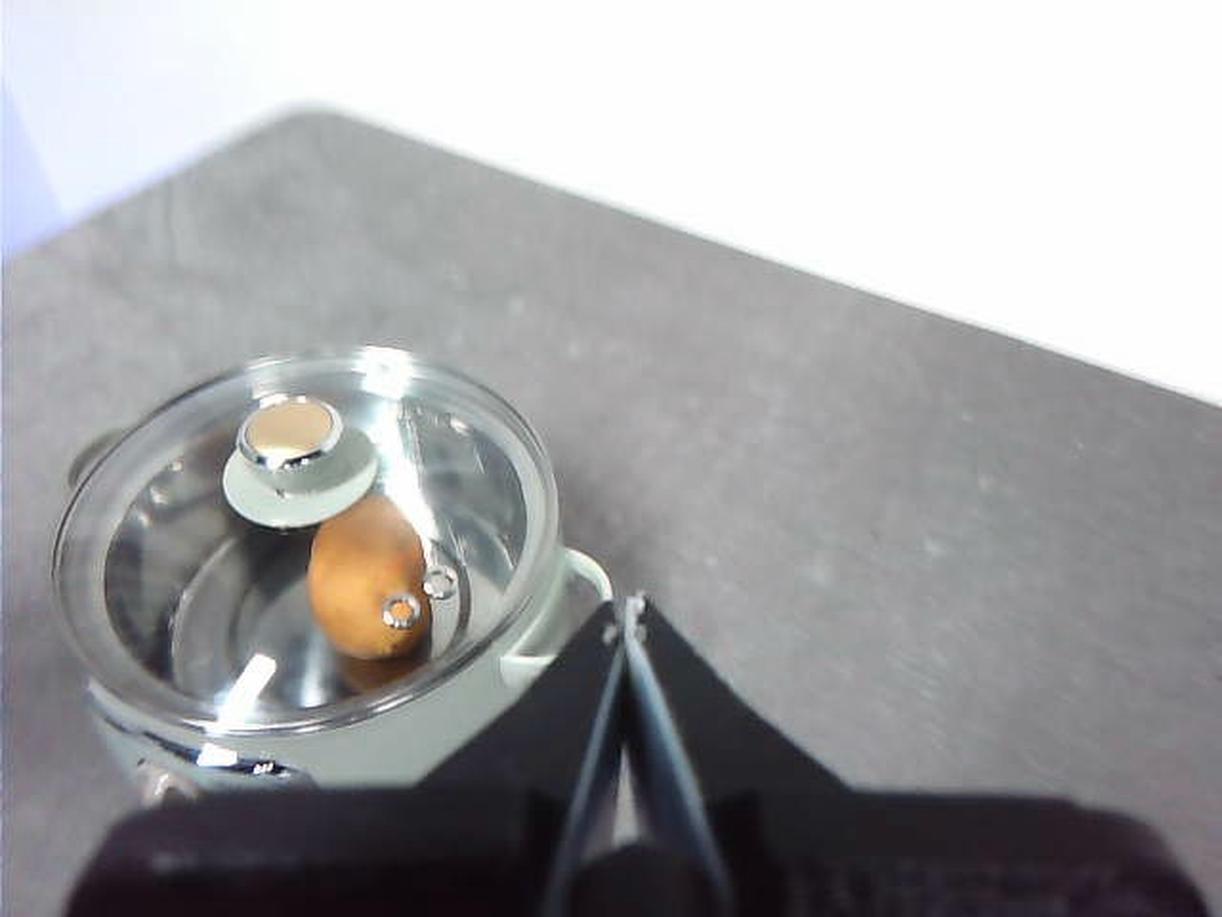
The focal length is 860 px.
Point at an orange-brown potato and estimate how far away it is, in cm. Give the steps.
Location: (367, 553)
Edges: (308, 586), (423, 571)
Size in pixels = √((423 - 308)² + (586 - 571)²) = 116 px
Physical size ≈ 5.9 cm
Depth = focal length · physical size / size in pixels = 860 · 5.9 / 116 = 43.7 cm
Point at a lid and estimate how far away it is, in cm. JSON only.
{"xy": [260, 612], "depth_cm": 51.2}
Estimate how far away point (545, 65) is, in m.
0.854
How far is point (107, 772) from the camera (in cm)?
47.4
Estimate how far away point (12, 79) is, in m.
1.272
